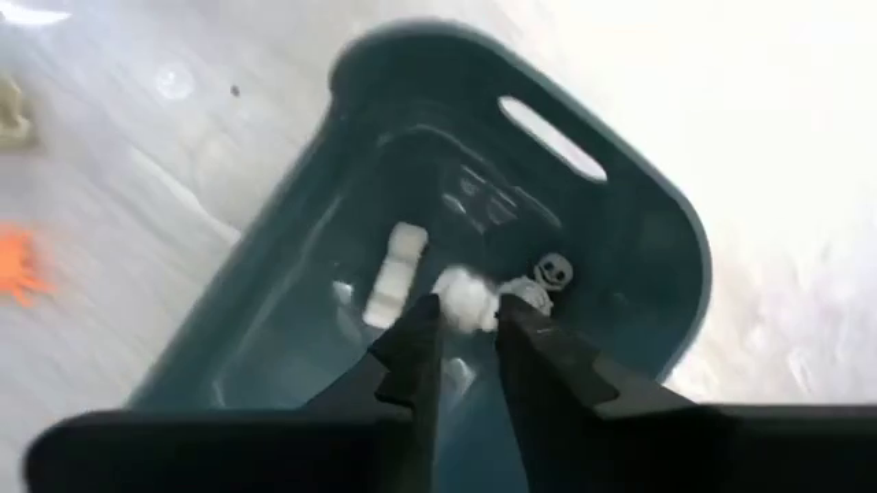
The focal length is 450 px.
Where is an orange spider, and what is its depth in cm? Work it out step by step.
Location: (19, 281)
Endpoints: (25, 232), (25, 306)
Apparent size = 306 - 232 = 74 px
Actual size: about 2.5 cm
Depth = focal length * actual size / apparent size = 450 * 2.5 / 74 = 15.2 cm
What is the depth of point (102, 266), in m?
0.148
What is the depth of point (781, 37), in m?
0.160
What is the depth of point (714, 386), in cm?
17.5
